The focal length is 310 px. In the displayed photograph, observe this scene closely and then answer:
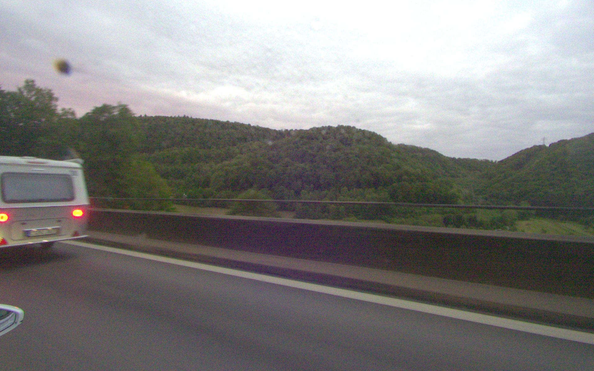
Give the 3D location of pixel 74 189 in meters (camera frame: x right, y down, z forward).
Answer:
(-4.67, 0.08, 6.44)

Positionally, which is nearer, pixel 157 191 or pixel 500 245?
pixel 500 245

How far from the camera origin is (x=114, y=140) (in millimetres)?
48343

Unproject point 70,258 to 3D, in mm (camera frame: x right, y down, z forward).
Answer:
(-5036, 1562, 6810)

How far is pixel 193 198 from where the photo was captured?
800 centimetres

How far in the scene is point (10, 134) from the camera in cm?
4803

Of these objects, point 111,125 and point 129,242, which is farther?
point 111,125

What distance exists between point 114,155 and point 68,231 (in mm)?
52338

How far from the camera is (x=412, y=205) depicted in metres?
5.15

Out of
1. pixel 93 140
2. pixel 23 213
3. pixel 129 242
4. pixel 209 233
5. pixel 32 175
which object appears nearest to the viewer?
pixel 32 175

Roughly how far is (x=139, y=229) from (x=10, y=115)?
5778cm

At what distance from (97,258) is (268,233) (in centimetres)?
392

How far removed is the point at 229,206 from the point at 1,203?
6389 cm

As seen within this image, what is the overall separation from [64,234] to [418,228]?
22.3 ft

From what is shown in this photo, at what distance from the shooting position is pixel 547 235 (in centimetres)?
437

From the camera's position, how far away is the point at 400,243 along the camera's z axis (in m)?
5.05

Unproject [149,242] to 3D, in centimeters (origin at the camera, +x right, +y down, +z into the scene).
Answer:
(-385, 144, 800)

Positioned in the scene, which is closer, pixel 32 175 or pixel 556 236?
pixel 556 236

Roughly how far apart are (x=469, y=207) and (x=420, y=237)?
33.8 inches

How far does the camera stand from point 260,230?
663 centimetres

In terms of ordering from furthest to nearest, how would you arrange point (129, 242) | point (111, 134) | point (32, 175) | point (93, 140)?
point (93, 140), point (111, 134), point (129, 242), point (32, 175)

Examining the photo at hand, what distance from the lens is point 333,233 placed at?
570 cm

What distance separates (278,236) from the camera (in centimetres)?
634
